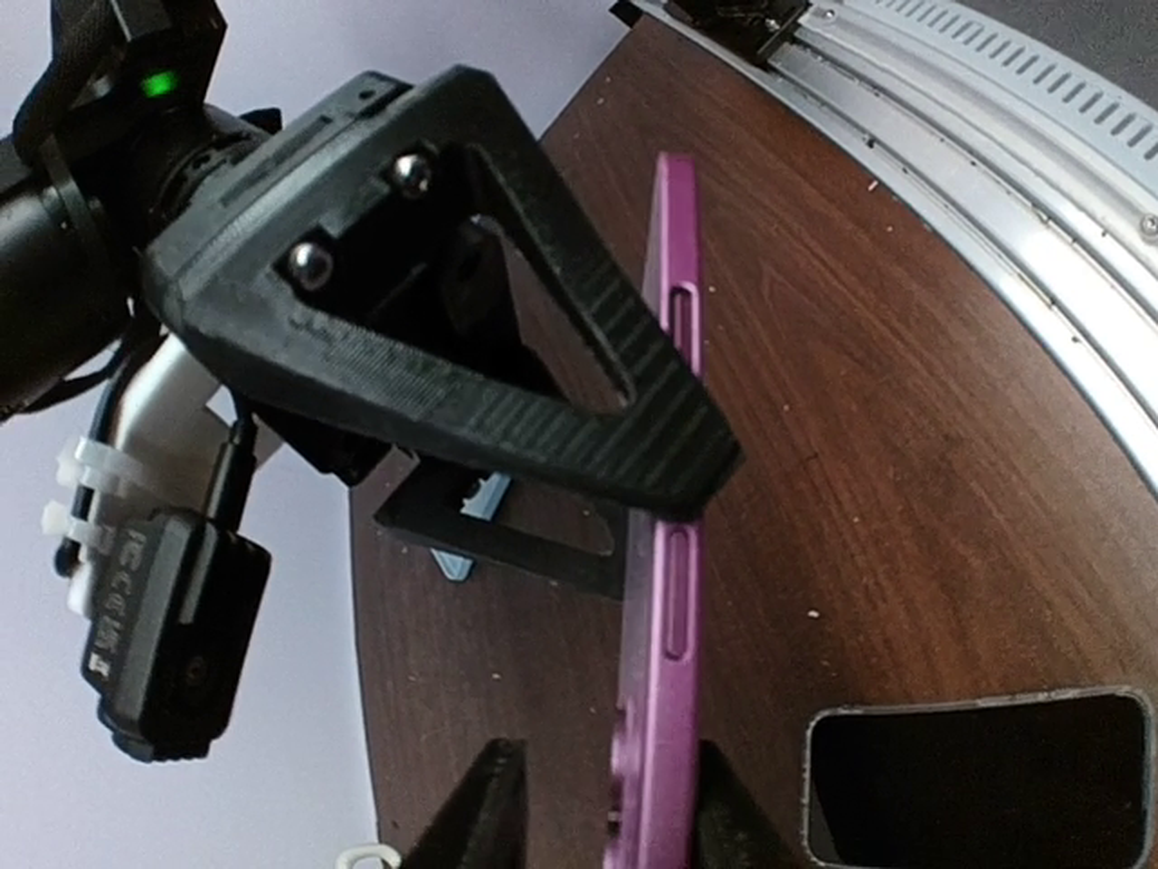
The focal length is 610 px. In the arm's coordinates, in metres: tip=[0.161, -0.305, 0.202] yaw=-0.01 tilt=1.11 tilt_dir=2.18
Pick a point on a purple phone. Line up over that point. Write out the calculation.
Purple phone: at (657, 732)
Spot straight below the gripper: (947, 703)
Error right in the image ≈ 0.024 m (measured parallel to the ground, though from here the point appears left of the landing spot)
Error up in the image ≈ 0.007 m (measured parallel to the ground, though from here the point appears below the landing spot)
Image right, in the arm's axes = (cos(yaw), sin(yaw)) = (cos(-0.01), sin(-0.01)) = (1.000, -0.010)
Image up, in the arm's axes = (-sin(yaw), cos(yaw)) = (0.010, 1.000)
Move = error right * image right + error up * image up = 0.024 * (1.000, -0.010) + 0.007 * (0.010, 1.000) = (0.024, 0.007) m
Goal = tip + move = (0.161, -0.305) + (0.024, 0.007) = (0.185, -0.298) m
Distance to move = sqrt(0.024^2 + 0.007^2) = 0.025 m
Lined up before the move (within 0.02 m)? 0.025 >= 0.02, so no
